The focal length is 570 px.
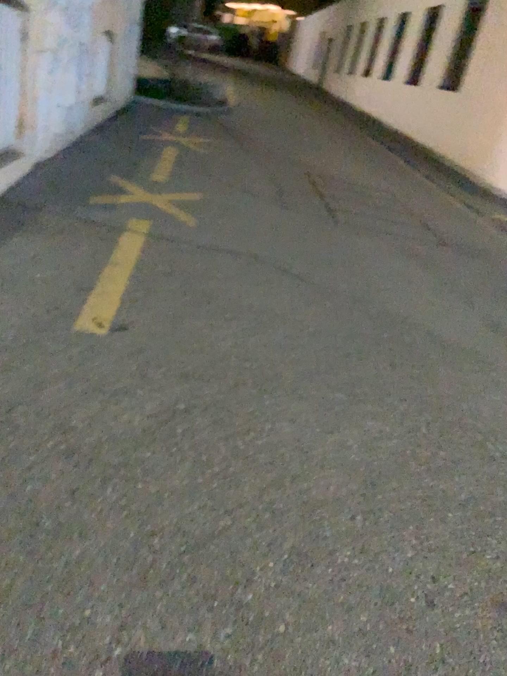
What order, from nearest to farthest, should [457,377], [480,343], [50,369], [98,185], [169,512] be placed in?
[169,512], [50,369], [457,377], [480,343], [98,185]

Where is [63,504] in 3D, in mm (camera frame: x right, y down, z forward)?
(-564, 518, 1689)

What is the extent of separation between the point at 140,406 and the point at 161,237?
1.99 metres

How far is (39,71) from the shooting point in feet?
13.4

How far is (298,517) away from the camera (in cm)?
187

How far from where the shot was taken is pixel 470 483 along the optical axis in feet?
7.39

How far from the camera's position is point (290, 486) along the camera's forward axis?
1999mm

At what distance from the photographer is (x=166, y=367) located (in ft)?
8.16

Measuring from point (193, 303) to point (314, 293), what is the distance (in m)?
0.94

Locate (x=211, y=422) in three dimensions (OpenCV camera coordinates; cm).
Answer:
(-16, 36, 221)

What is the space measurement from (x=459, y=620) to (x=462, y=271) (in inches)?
148

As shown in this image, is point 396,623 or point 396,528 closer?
point 396,623

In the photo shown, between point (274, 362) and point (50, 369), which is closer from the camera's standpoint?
point (50, 369)

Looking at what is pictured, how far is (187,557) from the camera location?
163 centimetres

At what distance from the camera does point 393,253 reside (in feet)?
16.2

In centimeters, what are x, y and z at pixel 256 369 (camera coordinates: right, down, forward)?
(2, 18, 264)

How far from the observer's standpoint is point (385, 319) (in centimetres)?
360

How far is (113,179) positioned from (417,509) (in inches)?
153

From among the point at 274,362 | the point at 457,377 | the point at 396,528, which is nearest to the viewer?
the point at 396,528

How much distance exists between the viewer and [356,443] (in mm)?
2324

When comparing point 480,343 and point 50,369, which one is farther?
point 480,343

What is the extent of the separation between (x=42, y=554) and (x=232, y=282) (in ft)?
7.36

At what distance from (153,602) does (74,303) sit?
1.68 meters
